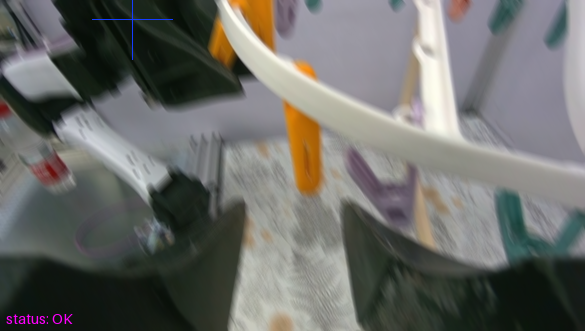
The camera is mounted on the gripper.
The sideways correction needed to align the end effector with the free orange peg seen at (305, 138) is six millimetres right.
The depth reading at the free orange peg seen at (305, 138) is one hundred forty-two millimetres.
